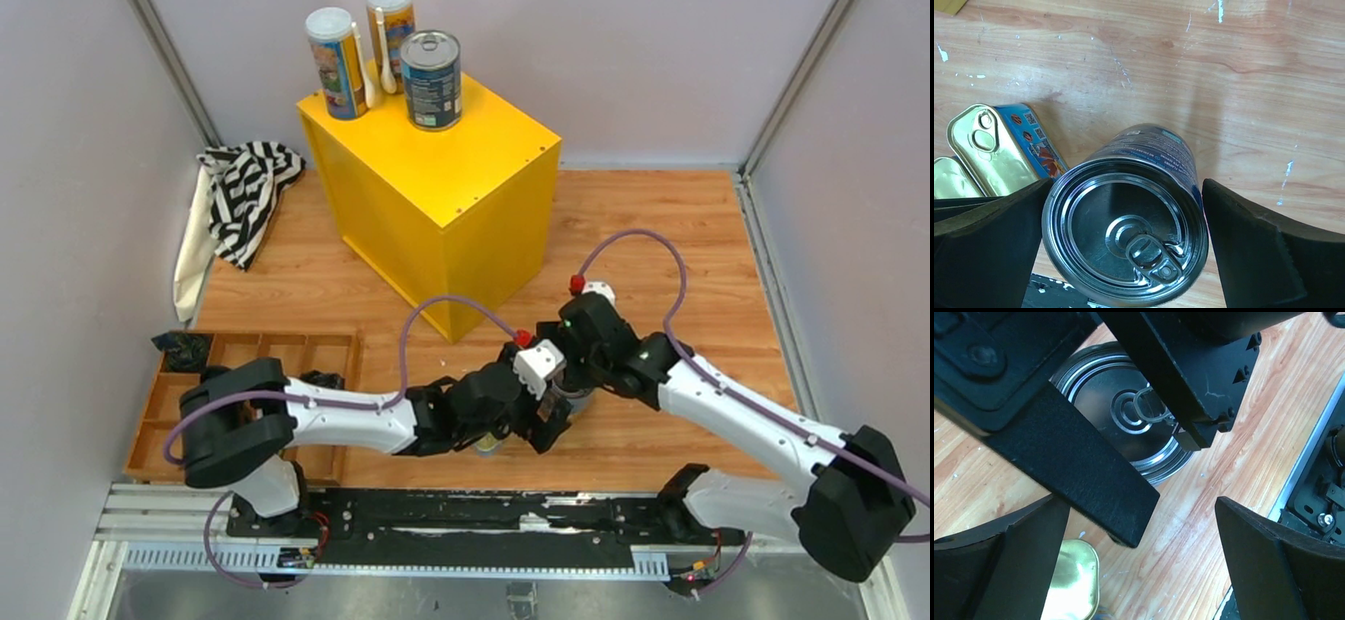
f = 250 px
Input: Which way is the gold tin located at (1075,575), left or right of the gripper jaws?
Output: left
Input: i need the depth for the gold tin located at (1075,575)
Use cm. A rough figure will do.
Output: 17
